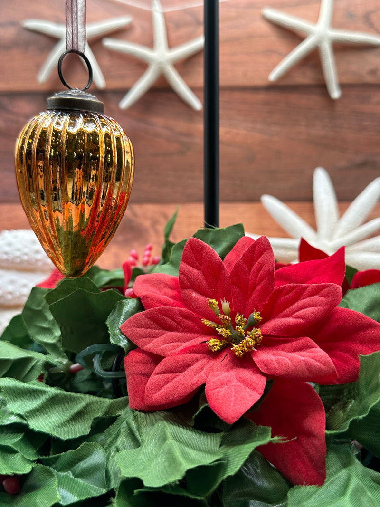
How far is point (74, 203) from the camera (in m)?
0.217
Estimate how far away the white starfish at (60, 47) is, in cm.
66.7
